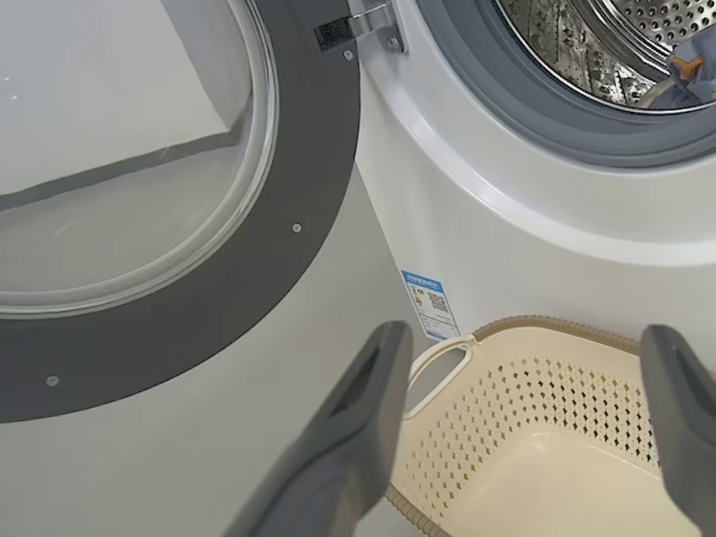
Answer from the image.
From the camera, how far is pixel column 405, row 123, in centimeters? 53.5 cm.
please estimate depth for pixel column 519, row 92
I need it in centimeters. 45.7 cm.
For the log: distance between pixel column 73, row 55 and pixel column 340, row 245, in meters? 0.700 m.
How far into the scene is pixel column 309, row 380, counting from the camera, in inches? 31.7 in.
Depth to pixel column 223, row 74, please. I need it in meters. 0.454 m.
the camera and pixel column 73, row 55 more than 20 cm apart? Yes.
